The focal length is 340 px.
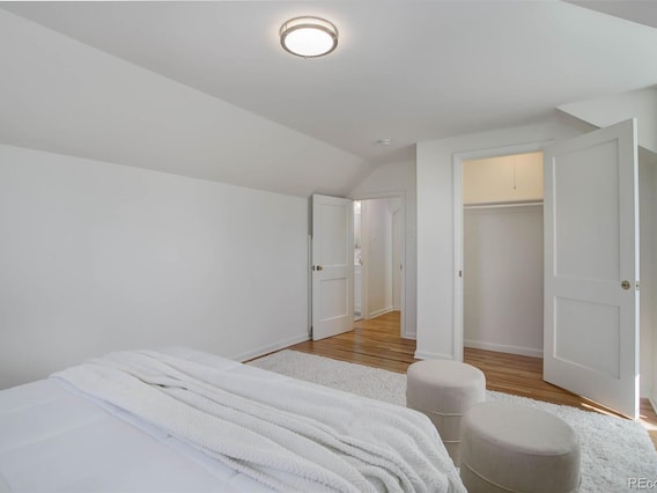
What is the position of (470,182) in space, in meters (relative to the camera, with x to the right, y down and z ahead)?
(1.76, -0.80, 4.21)

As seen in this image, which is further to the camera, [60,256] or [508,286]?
[508,286]

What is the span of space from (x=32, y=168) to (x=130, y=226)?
2.32 ft

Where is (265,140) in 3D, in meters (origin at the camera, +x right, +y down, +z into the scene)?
(-0.62, -1.04, 3.36)

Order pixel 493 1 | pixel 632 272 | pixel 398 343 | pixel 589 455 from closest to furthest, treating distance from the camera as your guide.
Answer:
1. pixel 493 1
2. pixel 589 455
3. pixel 632 272
4. pixel 398 343

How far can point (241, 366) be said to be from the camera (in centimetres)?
175

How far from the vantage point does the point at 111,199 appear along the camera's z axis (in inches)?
106

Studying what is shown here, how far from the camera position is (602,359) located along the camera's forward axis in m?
2.58

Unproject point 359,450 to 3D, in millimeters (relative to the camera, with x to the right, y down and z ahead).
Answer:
(88, 580, 967)

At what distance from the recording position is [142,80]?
228 centimetres

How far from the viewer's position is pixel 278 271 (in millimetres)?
4256

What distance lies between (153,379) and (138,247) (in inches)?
68.6

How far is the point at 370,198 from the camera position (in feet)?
16.5

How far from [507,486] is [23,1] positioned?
296 centimetres

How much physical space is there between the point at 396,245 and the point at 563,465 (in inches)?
213

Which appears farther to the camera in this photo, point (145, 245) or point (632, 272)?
point (145, 245)

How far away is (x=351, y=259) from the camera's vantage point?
5.21 metres

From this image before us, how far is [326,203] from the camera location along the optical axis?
15.7 ft

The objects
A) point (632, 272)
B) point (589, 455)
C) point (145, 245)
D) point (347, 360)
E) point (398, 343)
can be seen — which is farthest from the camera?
point (398, 343)

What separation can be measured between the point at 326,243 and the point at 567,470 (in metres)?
3.74

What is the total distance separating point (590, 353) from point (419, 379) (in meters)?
1.69

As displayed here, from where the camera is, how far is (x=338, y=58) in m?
2.09

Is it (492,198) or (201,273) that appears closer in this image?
(201,273)
